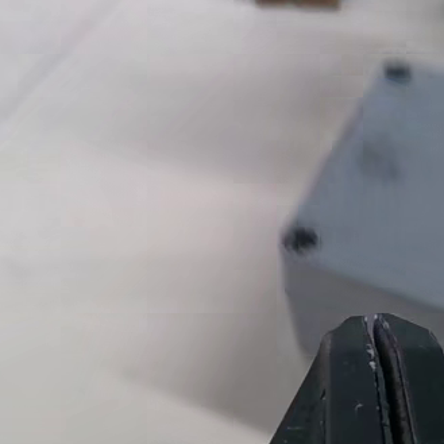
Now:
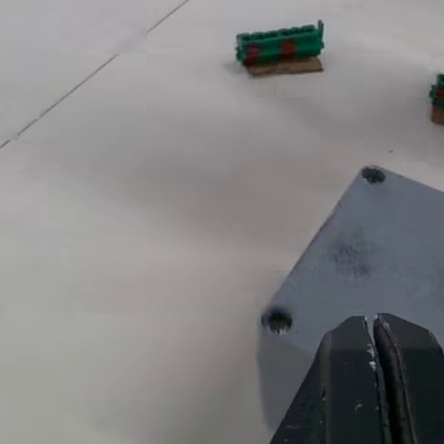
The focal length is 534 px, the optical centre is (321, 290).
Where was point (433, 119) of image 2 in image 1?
out of view
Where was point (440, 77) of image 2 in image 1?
out of view
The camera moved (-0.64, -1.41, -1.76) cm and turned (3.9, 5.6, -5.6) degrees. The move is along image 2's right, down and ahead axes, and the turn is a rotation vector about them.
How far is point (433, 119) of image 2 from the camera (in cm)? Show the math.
Same point in image 1: out of view, so can't triangulate
Depth by eye ≈ 27.2 cm
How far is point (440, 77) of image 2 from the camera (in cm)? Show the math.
Same point in image 1: out of view, so can't triangulate
Depth by eye ≈ 26.8 cm
